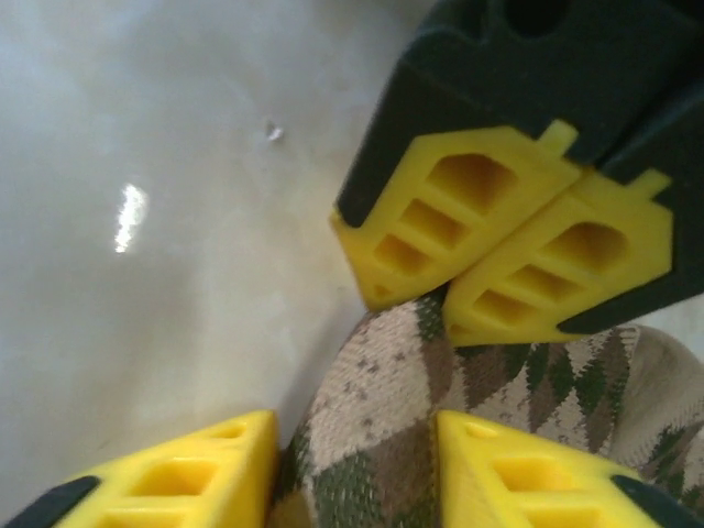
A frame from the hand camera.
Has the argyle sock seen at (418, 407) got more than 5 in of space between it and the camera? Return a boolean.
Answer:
false
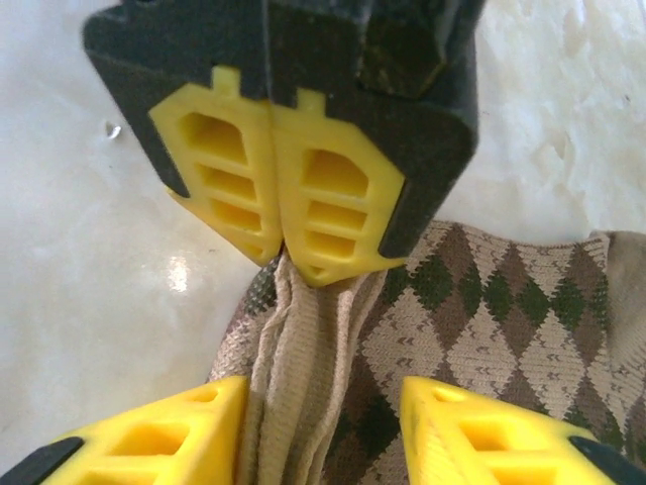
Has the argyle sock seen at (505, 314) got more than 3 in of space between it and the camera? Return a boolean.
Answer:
true
